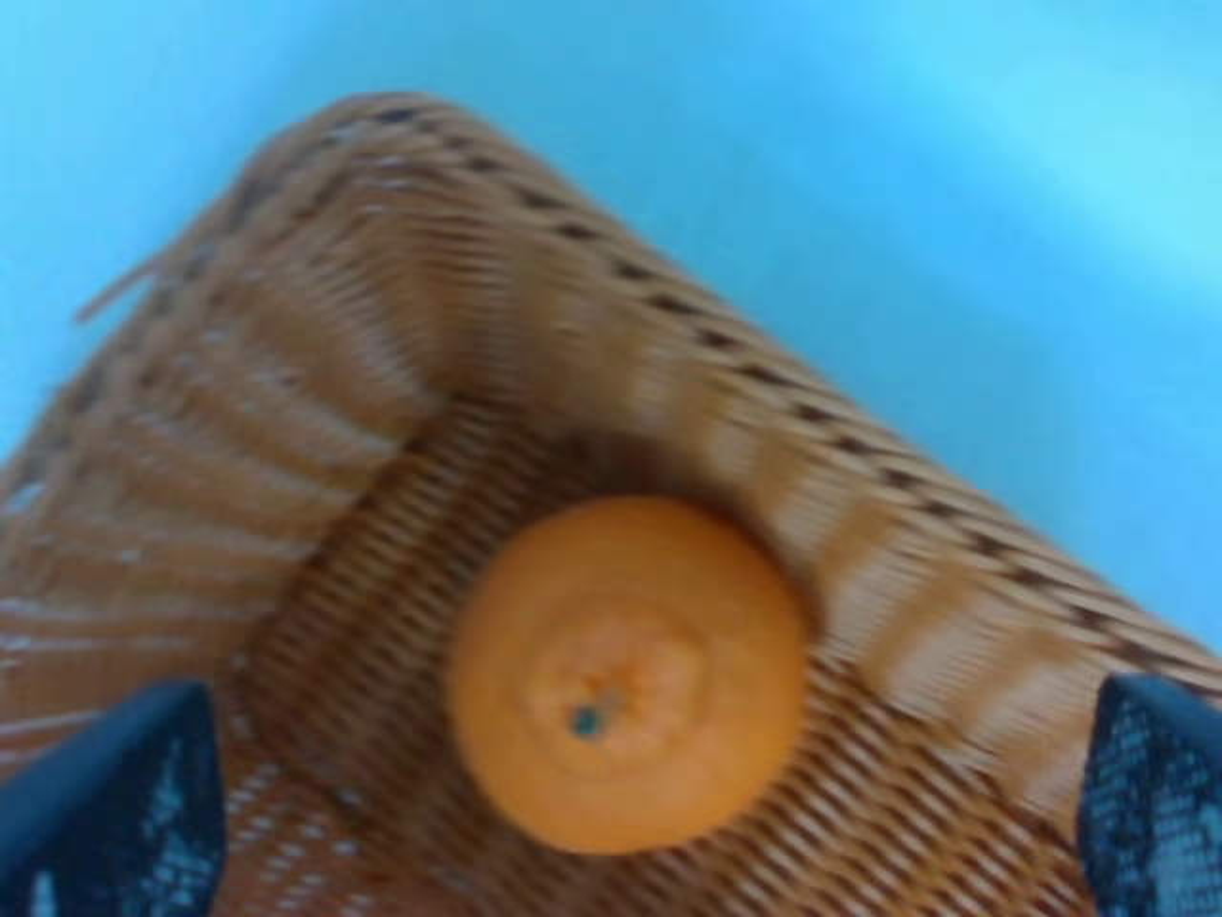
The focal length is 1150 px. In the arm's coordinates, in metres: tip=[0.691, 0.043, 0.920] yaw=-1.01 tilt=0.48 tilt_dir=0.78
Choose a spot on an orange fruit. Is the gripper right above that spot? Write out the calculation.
Orange fruit: pixel (625, 682)
Going straight down, the gripper lands at: (697, 652)
Gap right in the picture ≈ -0.016 m
Gap up in the picture ≈ -0.007 m
Picture right, in the arm's axes = (cos(yaw), sin(yaw)) = (cos(-1.01), sin(-1.01)) = (0.532, -0.847)
Picture up, in the arm's axes = (-sin(yaw), cos(yaw)) = (0.847, 0.532)
Move = gap right · picture right + gap up · picture up = -0.016 · (0.532, -0.847) + (-0.007) · (0.847, 0.532) = (-0.014, 0.010) m
Goal = tip + move = (0.691, 0.043) + (-0.014, 0.010) = (0.677, 0.053) m
Distance to move = √((-0.014)² + 0.010²) = 0.017 m
Lined up (within 0.02 m)? 0.017 < 0.02, so yes
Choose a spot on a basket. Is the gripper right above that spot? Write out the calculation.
Basket: pixel (401, 348)
Going straight down, the gripper lands at: (697, 652)
Gap right in the picture ≈ -0.073 m
Gap up in the picture ≈ 0.073 m
Picture right, in the arm's axes = (cos(yaw), sin(yaw)) = (cos(-1.01), sin(-1.01)) = (0.532, -0.847)
Picture up, in the arm's axes = (-sin(yaw), cos(yaw)) = (0.847, 0.532)
Move = gap right · picture right + gap up · picture up = -0.073 · (0.532, -0.847) + 0.073 · (0.847, 0.532) = (0.023, 0.101) m
Goal = tip + move = (0.691, 0.043) + (0.023, 0.101) = (0.714, 0.144) m
Distance to move = √(0.023² + 0.101²) = 0.104 m
Lined up (within 0.02 m)? 0.104 ≥ 0.02, so no
